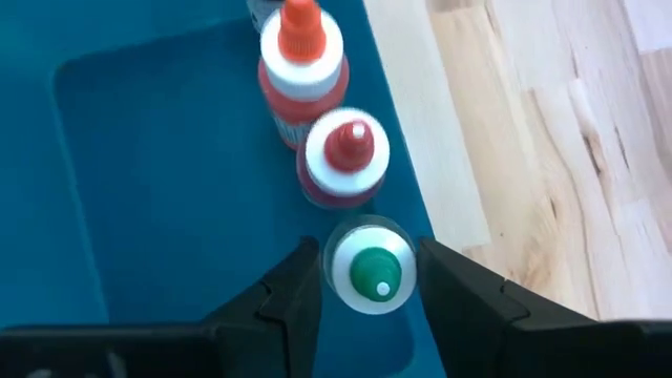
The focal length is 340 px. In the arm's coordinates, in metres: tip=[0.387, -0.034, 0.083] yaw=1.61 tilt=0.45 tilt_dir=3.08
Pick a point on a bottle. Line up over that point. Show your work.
Bottle: at (370, 252)
Where the gripper would land: (370, 249)
Offset right in the picture: about -0.002 m
Offset up in the picture: about 0.000 m
Picture right, in the arm's axes = (cos(yaw), sin(yaw)) = (cos(1.61), sin(1.61)) = (-0.039, 0.999)
Picture up, in the arm's axes = (-sin(yaw), cos(yaw)) = (-0.999, -0.039)
Move = offset right * picture right + offset up * picture up = -0.002 * (-0.039, 0.999) + 0.000 * (-0.999, -0.039) = (0.000, -0.002) m
Target = tip + move = (0.387, -0.034) + (0.000, -0.002) = (0.387, -0.036) m
Distance to move = sqrt(0.000^2 + (-0.002)^2) = 0.002 m
Lined up before the move (within 0.02 m)? 0.002 < 0.02, so yes
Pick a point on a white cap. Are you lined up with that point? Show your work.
White cap: at (343, 184)
Where the gripper would land: (370, 249)
Offset right in the picture: about -0.009 m
Offset up in the picture: about 0.021 m
Picture right, in the arm's axes = (cos(yaw), sin(yaw)) = (cos(1.61), sin(1.61)) = (-0.039, 0.999)
Picture up, in the arm's axes = (-sin(yaw), cos(yaw)) = (-0.999, -0.039)
Move = offset right * picture right + offset up * picture up = -0.009 * (-0.039, 0.999) + 0.021 * (-0.999, -0.039) = (-0.021, -0.010) m
Target = tip + move = (0.387, -0.034) + (-0.021, -0.010) = (0.366, -0.044) m
Distance to move = sqrt((-0.021)^2 + (-0.010)^2) = 0.023 m
Lined up (within 0.02 m)? 0.023 >= 0.02, so no
